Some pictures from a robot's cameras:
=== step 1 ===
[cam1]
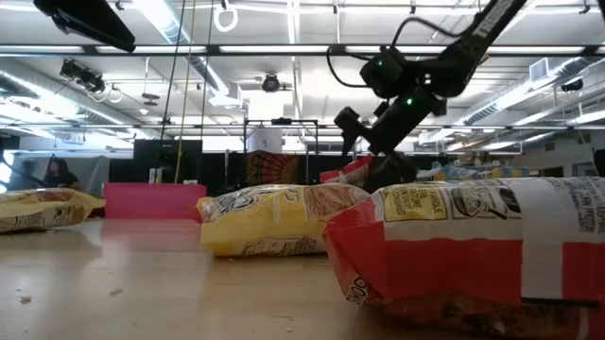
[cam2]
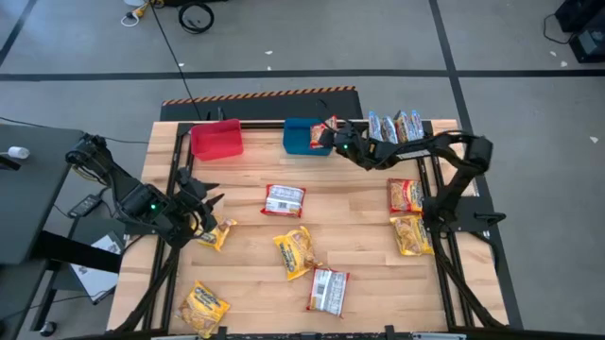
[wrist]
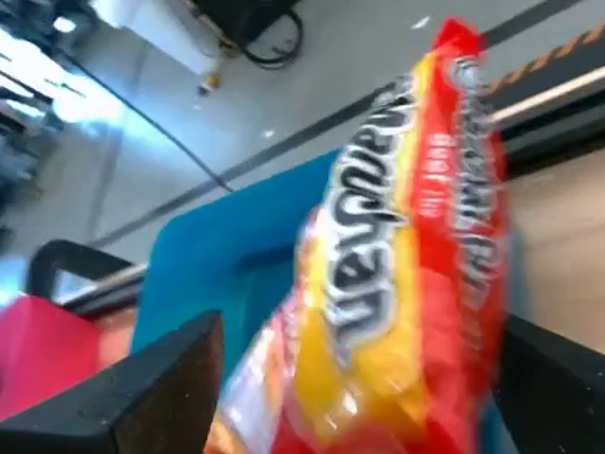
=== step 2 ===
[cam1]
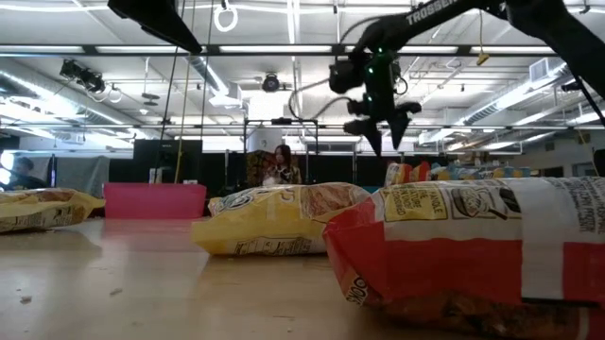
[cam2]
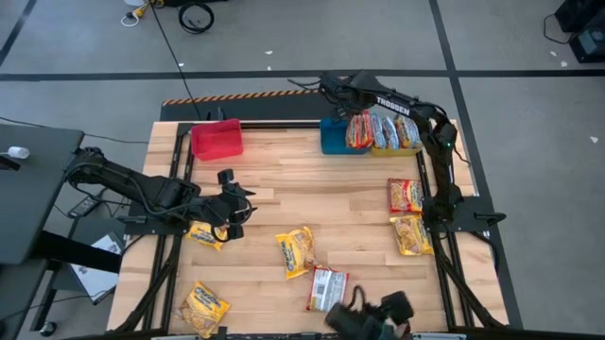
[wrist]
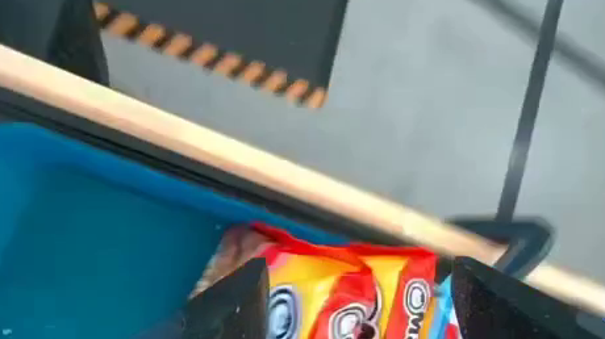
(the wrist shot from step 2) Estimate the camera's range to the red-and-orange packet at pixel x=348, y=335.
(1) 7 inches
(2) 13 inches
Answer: 1
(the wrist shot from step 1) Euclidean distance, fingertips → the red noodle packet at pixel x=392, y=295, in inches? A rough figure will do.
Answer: 1 inch.
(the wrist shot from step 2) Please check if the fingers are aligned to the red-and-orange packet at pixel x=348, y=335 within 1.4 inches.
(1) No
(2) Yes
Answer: 1
